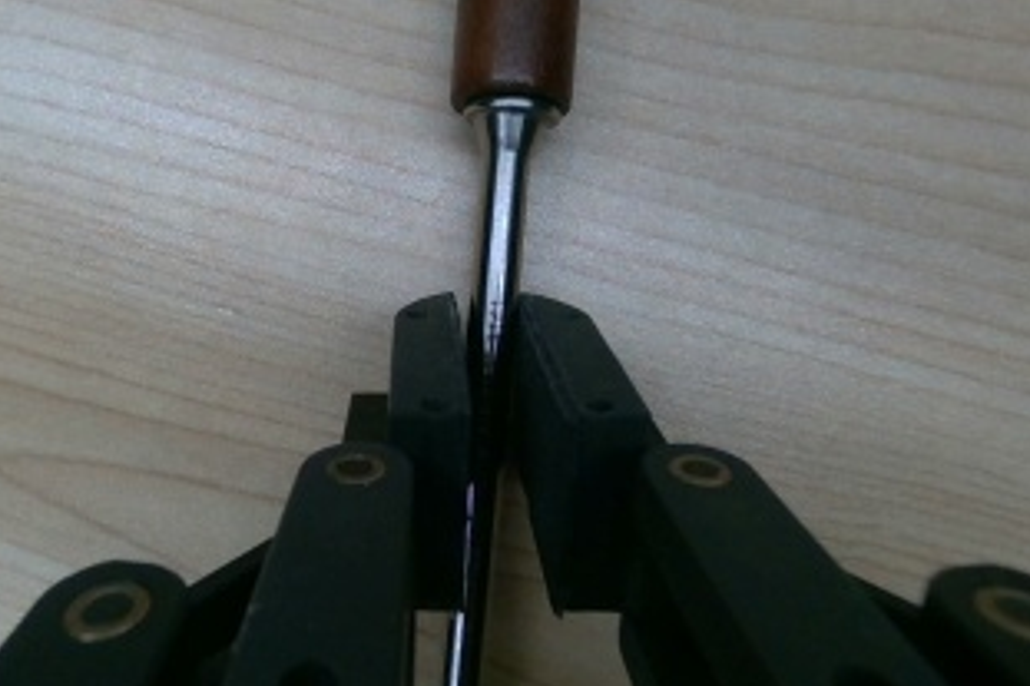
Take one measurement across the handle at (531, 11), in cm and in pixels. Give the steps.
Real span ≈ 1.4 cm
Edges: (458, 6), (573, 15)
Apparent span = √((573 - 458)² + (15 - 6)²) = 115 px
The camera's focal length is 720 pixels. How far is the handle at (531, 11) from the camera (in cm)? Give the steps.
Depth = focal length × real span / apparent span = 720 × 1.4 / 115 = 8.8 cm
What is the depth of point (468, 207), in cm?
11.3
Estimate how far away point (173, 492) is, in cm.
11.2
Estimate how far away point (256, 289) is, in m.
0.113
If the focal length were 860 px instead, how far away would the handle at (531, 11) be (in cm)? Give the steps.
Depth = focal length × real span / apparent span = 860 × 1.4 / 115 = 10.5 cm
